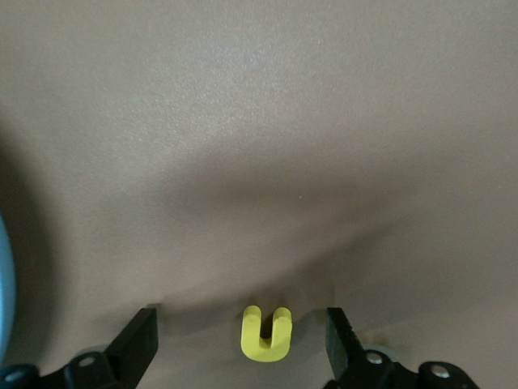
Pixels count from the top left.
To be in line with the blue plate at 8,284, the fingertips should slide 8.5 cm to the left.
